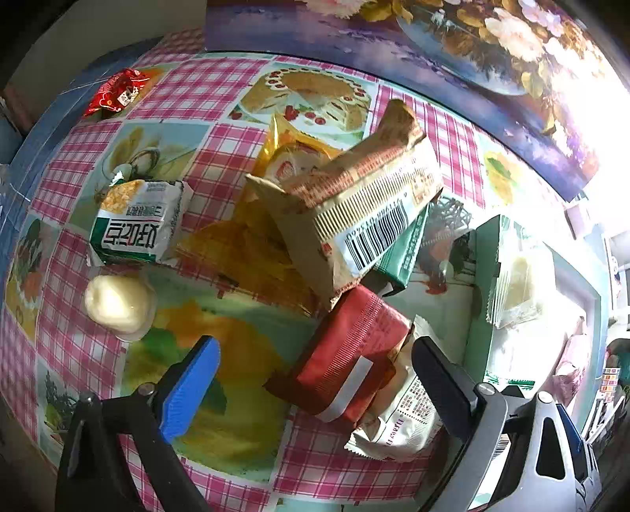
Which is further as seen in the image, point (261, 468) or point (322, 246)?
point (261, 468)

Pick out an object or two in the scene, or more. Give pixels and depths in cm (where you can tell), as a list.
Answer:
- white-and-green pillow pack (138, 220): 11.2 cm
- glossy oilcloth-covered bench (205, 86): 17.4 cm
- green pack (401, 252): 12.6 cm
- small red wrapper (116, 92)
- flat red pack (347, 354): 11.0 cm
- barcode (377, 235): 9.4 cm

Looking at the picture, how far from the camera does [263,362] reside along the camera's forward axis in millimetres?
128

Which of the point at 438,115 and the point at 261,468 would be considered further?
the point at 438,115

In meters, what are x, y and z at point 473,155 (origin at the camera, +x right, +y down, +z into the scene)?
(0.165, -0.119, 0.189)

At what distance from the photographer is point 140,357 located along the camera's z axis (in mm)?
118

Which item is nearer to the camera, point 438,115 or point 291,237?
point 291,237

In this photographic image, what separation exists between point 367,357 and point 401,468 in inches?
4.01

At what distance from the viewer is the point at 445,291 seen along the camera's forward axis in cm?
15.1

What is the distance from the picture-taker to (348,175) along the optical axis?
79mm

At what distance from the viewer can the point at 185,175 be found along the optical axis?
0.149m

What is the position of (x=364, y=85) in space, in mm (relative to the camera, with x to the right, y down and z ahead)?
(53, -191, 192)

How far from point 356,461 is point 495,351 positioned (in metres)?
0.131

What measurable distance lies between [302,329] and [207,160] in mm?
137

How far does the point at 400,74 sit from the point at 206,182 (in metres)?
0.236

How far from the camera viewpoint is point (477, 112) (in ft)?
0.627

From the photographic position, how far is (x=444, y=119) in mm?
197

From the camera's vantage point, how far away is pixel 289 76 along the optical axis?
0.185m
